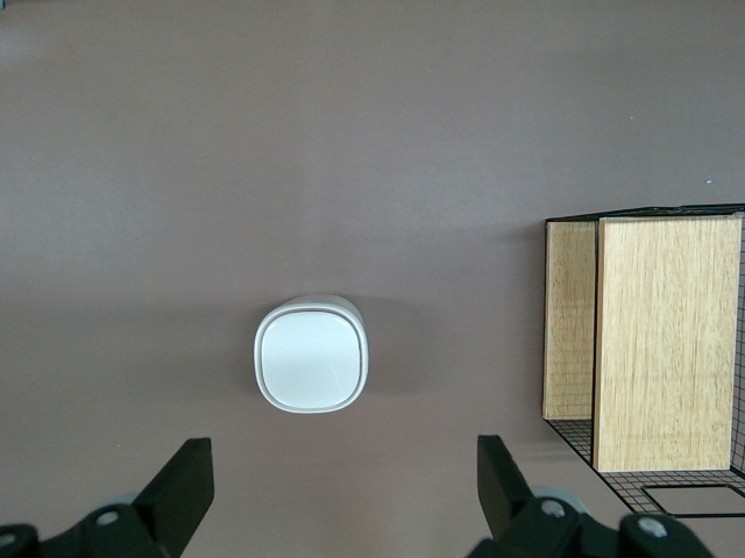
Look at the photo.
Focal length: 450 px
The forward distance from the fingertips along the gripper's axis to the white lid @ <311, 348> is 35.7 centimetres.
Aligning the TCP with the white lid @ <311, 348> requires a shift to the left.
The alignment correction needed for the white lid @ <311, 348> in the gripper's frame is 6.9 centimetres to the left and 7.2 centimetres down.
